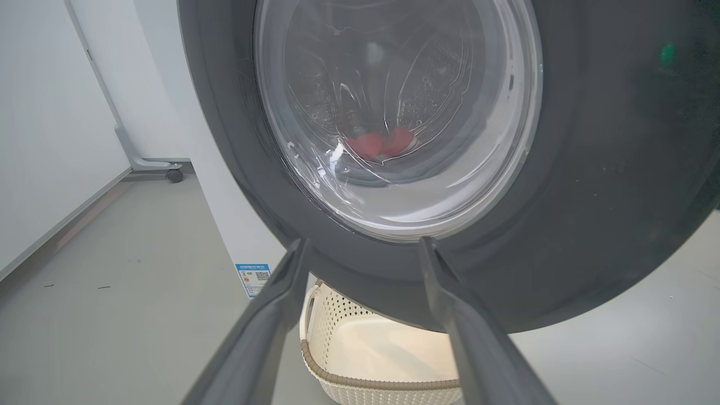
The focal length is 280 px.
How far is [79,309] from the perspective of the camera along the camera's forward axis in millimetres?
436

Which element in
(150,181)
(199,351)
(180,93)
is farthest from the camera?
(150,181)

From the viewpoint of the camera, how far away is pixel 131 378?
1.248 ft

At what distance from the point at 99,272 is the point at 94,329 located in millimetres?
124

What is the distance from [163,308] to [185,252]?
5.05 inches

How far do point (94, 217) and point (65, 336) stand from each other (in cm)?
29.5

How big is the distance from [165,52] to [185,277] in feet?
1.30

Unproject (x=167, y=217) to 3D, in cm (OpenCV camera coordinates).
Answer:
(-44.8, 0.9, 62.3)

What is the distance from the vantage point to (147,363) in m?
0.40

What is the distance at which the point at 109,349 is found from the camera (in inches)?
15.82

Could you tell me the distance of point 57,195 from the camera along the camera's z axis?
0.61 meters

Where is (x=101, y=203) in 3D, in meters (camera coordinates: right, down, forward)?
(-0.615, -0.025, 0.622)

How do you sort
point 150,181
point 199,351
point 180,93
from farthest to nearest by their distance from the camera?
point 150,181 → point 199,351 → point 180,93

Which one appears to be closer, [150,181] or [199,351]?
[199,351]

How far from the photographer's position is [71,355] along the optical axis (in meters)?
0.38

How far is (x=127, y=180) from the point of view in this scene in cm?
70.3

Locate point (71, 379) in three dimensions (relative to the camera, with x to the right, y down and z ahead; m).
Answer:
(-0.414, 0.237, 0.359)

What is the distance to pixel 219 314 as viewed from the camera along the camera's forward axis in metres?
0.48

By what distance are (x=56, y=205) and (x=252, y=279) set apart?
52.8 cm

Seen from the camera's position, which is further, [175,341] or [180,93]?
[175,341]

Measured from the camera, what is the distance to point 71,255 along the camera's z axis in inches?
20.03

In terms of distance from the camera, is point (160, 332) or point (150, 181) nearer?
point (160, 332)

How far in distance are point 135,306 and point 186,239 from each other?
0.542 ft
